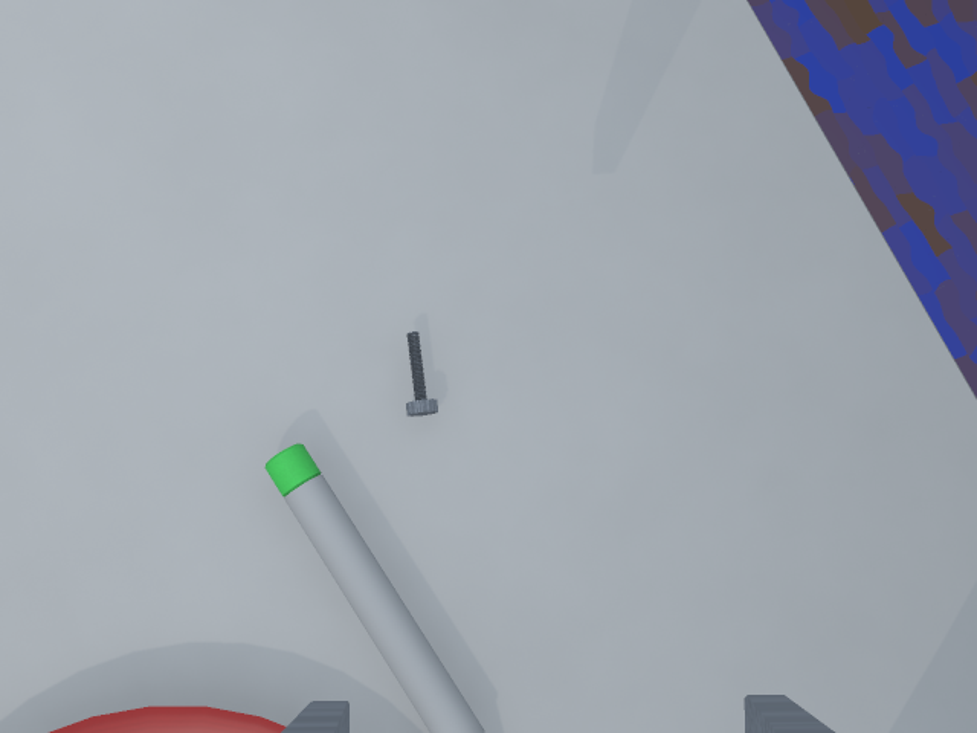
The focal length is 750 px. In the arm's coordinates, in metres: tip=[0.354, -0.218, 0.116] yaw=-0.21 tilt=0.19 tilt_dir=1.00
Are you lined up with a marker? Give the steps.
Marker: pixel (371, 593)
Spot straight below the gripper: (492, 616)
Error right in the image ≈ -0.043 m
Error up in the image ≈ 0.011 m
Image right, in the arm's axes = (cos(yaw), sin(yaw)) = (cos(-0.21), sin(-0.21)) = (0.978, -0.208)
Image up, in the arm's axes = (-sin(yaw), cos(yaw)) = (0.208, 0.978)
Move = error right × image right + error up × image up = -0.043 × (0.978, -0.208) + 0.011 × (0.208, 0.978) = (-0.040, 0.020) m
Goal = tip + move = (0.354, -0.218) + (-0.040, 0.020) = (0.314, -0.198) m
Length of the move = √((-0.040)² + 0.020²) = 0.045 m
Lined up (within 0.02 m)? 0.045 ≥ 0.02, so no
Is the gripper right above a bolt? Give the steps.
Bolt: pixel (419, 381)
Spot straight below the gripper: (492, 616)
Error right in the image ≈ -0.027 m
Error up in the image ≈ 0.088 m
Image right, in the arm's axes = (cos(yaw), sin(yaw)) = (cos(-0.21), sin(-0.21)) = (0.978, -0.208)
Image up, in the arm's axes = (-sin(yaw), cos(yaw)) = (0.208, 0.978)
Move = error right × image right + error up × image up = -0.027 × (0.978, -0.208) + 0.088 × (0.208, 0.978) = (-0.008, 0.092) m
Goal = tip + move = (0.354, -0.218) + (-0.008, 0.092) = (0.346, -0.126) m
Length of the move = √((-0.008)² + 0.092²) = 0.092 m
Lined up (within 0.02 m)? 0.092 ≥ 0.02, so no
